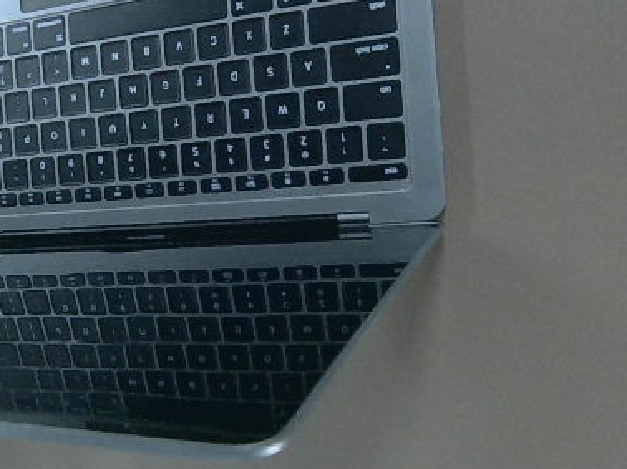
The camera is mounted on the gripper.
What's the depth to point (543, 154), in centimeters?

Point (543, 154) is at a depth of 33.1 cm.

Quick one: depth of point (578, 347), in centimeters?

The depth of point (578, 347) is 33.4 cm.

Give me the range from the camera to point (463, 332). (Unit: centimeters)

Point (463, 332) lies at roughly 35.0 cm from the camera.

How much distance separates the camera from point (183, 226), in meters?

Point (183, 226) lies at roughly 0.383 m from the camera.

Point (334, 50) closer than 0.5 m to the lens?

Yes

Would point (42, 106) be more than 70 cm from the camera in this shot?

No

